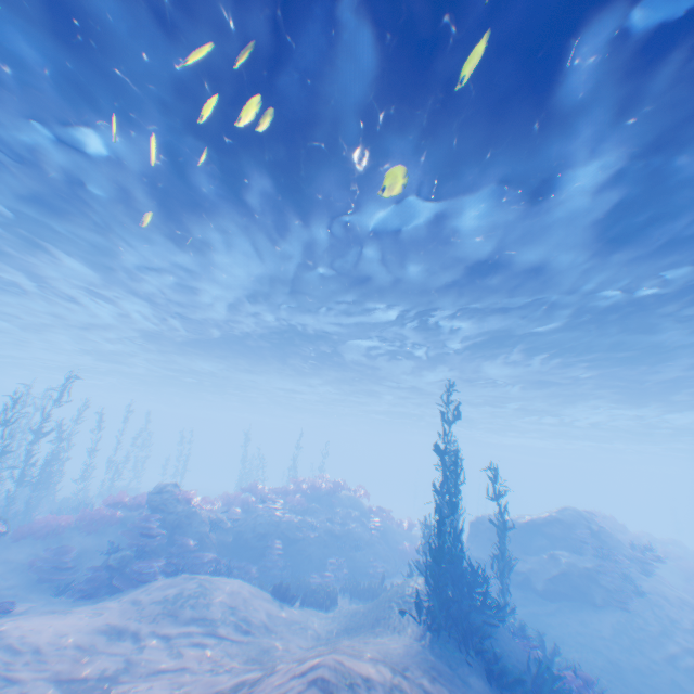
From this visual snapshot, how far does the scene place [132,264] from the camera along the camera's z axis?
605 inches

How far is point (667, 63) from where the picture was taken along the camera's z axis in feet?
19.8

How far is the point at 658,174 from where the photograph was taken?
8.06 metres

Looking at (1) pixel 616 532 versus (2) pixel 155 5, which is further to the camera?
(1) pixel 616 532

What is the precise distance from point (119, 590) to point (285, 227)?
1353 centimetres

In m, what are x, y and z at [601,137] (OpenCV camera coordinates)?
(5.42, -4.47, 7.40)

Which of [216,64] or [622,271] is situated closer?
[216,64]

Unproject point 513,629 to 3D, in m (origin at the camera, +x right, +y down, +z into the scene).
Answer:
(6.06, 10.28, 12.62)

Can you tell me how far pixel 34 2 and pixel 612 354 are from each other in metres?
24.1

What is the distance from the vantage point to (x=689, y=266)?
1100 centimetres

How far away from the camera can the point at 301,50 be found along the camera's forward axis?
21.4 ft

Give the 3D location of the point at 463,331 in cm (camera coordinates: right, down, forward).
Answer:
(603, -81, 1794)

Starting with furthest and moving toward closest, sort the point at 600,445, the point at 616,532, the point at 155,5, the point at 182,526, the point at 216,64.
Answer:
the point at 600,445
the point at 616,532
the point at 182,526
the point at 216,64
the point at 155,5

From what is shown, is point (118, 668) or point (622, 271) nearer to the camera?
point (118, 668)

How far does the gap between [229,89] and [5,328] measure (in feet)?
110

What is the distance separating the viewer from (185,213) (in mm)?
11523

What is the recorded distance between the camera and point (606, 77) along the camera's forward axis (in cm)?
634

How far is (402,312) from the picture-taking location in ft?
54.9

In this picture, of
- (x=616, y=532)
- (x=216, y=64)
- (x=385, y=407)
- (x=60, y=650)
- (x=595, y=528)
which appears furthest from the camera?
(x=385, y=407)

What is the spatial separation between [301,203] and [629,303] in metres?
13.0

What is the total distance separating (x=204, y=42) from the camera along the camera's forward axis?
6.60m

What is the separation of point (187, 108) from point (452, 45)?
5821mm

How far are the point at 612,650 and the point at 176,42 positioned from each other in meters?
22.4
